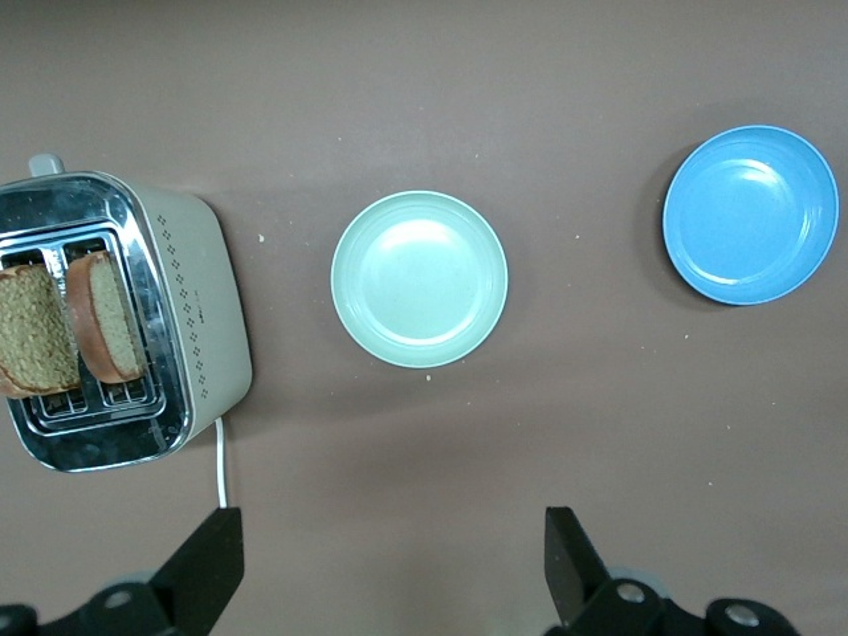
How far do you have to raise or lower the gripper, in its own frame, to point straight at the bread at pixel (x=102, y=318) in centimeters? 4.6 up
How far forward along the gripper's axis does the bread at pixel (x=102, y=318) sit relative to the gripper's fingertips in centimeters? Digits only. 23.1
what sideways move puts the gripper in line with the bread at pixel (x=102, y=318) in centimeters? 24.0 to the left
